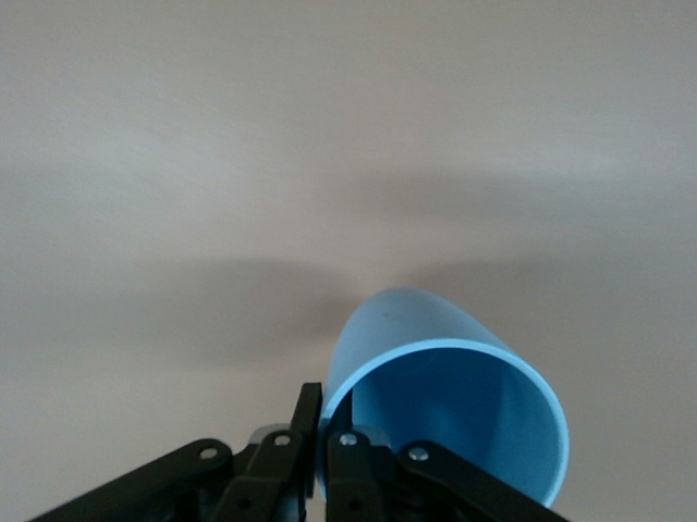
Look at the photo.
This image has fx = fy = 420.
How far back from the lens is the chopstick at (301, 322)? no chopstick in this image
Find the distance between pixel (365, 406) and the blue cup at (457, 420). 4.3 cm
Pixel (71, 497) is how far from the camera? 30.5 cm
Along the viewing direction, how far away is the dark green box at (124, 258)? not in view
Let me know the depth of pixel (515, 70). 26.8 cm
